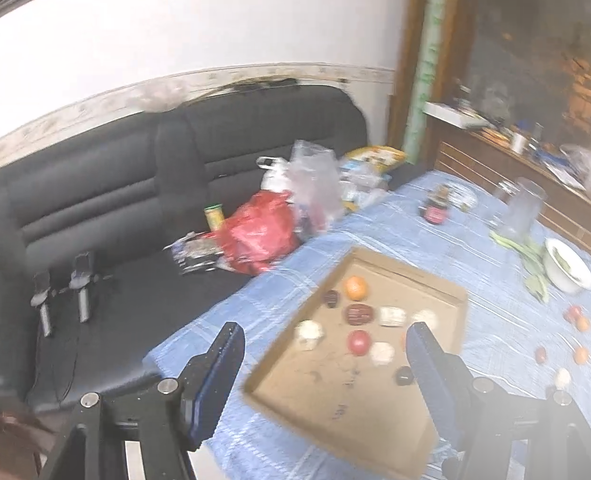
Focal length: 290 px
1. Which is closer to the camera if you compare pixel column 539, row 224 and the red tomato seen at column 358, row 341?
Looking at pixel column 539, row 224 and the red tomato seen at column 358, row 341, what sits nearer the lens is the red tomato seen at column 358, row 341.
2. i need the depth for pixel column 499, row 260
Pixel column 499, row 260 has a depth from the camera of 498 millimeters.
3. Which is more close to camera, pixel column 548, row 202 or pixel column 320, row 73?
When pixel column 548, row 202 and pixel column 320, row 73 are compared by distance to the camera, the closer is pixel column 548, row 202.
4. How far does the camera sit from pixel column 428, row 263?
The z-distance from the camera to pixel column 428, row 263 is 475 millimeters.
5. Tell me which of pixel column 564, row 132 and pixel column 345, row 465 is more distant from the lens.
Between pixel column 564, row 132 and pixel column 345, row 465, the greater distance from the camera belongs to pixel column 564, row 132.
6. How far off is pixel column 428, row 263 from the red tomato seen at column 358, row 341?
A straight line from the red tomato seen at column 358, row 341 to pixel column 428, row 263 would be 232 millimeters long.
